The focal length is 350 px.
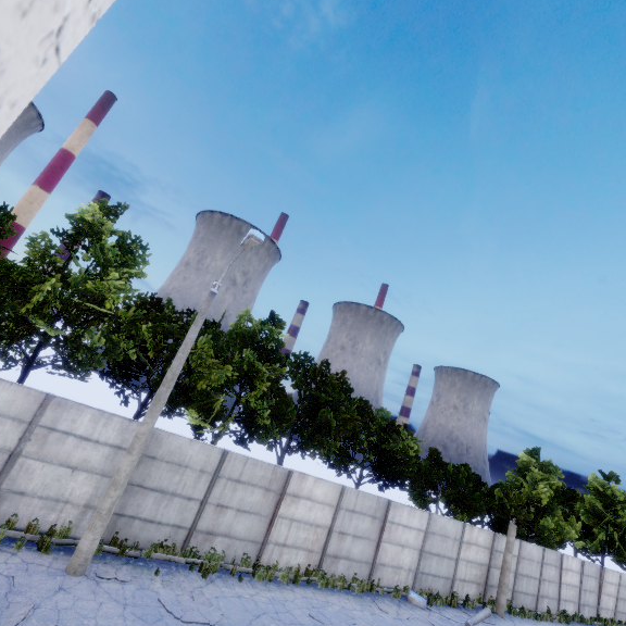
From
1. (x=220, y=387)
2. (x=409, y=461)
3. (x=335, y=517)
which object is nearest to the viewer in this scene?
(x=335, y=517)

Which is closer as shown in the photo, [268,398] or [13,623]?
[13,623]

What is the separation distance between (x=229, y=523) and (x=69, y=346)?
9709mm

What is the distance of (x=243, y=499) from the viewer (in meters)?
13.6

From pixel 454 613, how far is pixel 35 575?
59.0ft

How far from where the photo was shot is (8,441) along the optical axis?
1031 centimetres

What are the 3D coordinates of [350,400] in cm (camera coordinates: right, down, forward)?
(223, 519, 2090)

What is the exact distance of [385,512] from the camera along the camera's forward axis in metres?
17.2

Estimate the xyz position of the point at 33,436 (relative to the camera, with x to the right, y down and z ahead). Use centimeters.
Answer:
(-845, 370, 1060)

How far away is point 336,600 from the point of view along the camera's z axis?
45.0 ft

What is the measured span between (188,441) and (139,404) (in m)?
5.98

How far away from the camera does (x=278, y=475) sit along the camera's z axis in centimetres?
1434

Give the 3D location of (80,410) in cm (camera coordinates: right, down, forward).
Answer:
(-745, 310, 1125)

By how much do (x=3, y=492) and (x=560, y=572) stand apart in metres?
32.6

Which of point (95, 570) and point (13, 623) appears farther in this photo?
point (95, 570)

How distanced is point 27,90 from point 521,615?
29.3 metres

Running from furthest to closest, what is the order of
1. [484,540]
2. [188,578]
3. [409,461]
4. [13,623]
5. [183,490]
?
[409,461]
[484,540]
[183,490]
[188,578]
[13,623]

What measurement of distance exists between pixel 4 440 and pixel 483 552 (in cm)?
2383

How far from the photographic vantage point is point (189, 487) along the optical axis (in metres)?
12.7

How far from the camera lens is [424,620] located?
15.0 metres

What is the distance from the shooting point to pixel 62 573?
366 inches

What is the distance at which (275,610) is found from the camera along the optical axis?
11450mm
